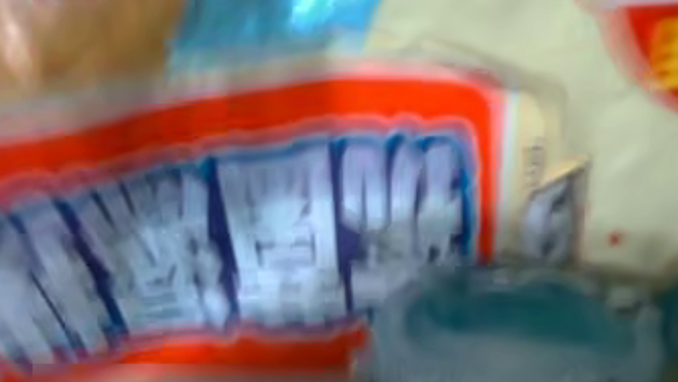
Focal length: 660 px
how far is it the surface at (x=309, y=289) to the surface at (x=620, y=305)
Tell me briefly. Around 3.6 cm.
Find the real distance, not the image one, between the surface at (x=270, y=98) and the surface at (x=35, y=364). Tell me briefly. Approximately 4.6 cm.
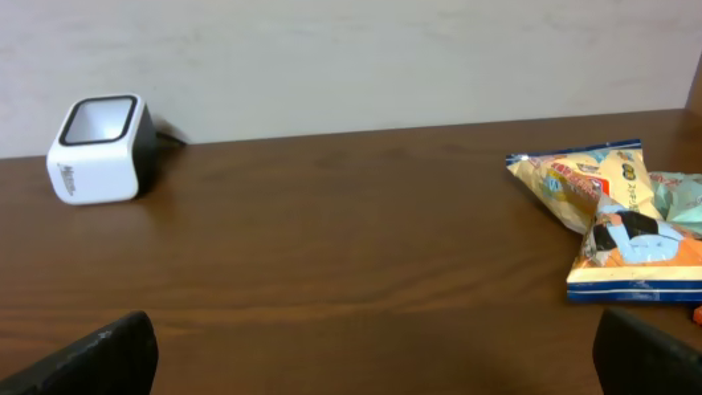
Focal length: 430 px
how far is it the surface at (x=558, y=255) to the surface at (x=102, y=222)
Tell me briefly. Around 44.6 cm.
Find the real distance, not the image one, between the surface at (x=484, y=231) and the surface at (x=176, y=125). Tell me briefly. Approximately 43.6 cm.
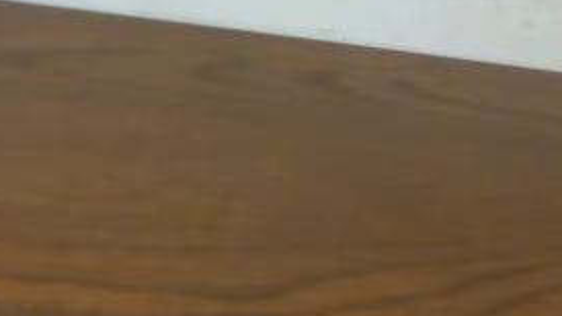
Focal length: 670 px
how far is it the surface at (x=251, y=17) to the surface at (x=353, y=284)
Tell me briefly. Around 32.5 cm.
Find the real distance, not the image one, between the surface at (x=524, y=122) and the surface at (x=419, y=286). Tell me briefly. Approximately 24.5 cm.
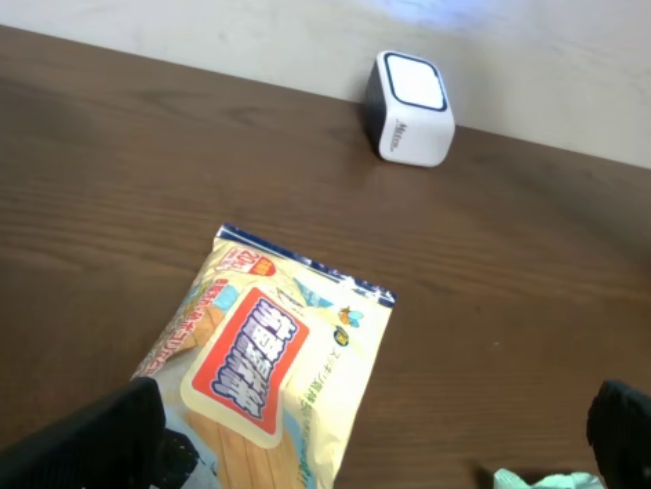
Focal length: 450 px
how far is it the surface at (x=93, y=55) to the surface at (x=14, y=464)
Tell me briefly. Around 55.4 cm.
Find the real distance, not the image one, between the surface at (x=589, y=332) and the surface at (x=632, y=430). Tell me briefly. Approximately 35.9 cm.
